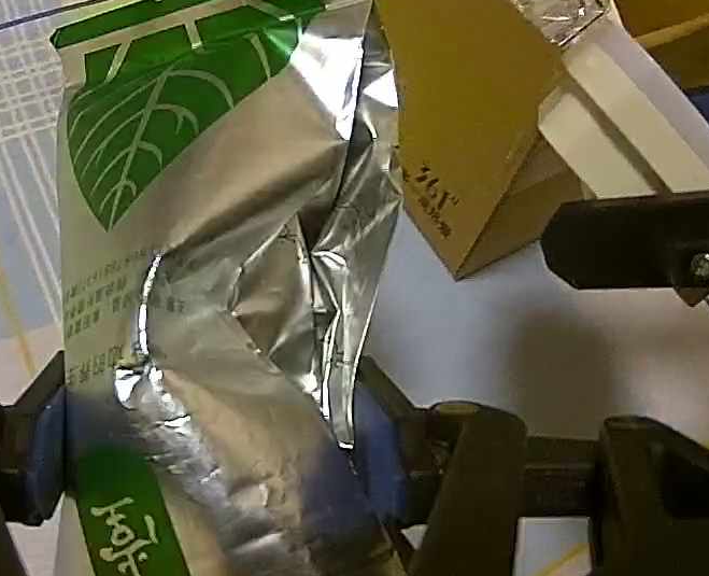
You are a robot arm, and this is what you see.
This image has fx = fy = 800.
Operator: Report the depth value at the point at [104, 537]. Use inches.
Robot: About 4.5 inches from the camera.
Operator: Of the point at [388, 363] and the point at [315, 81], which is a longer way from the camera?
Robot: The point at [388, 363], I'd say.
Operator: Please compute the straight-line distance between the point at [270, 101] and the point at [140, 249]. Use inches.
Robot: About 1.4 inches apart.
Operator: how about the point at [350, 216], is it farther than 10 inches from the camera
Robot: No
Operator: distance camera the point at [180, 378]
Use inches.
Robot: Maybe 4.6 inches.
